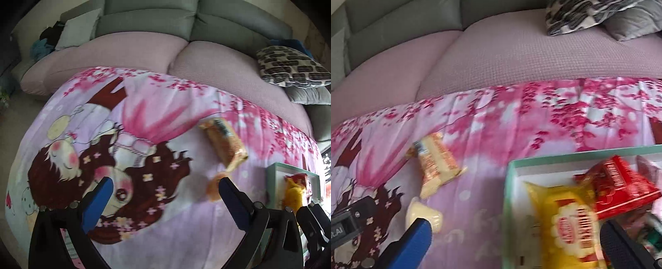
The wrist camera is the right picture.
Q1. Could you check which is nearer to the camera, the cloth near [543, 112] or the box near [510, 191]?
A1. the box

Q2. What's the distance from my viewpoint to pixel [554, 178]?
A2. 224 mm

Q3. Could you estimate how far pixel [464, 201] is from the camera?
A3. 235 mm

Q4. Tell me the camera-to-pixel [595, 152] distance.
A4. 204 mm

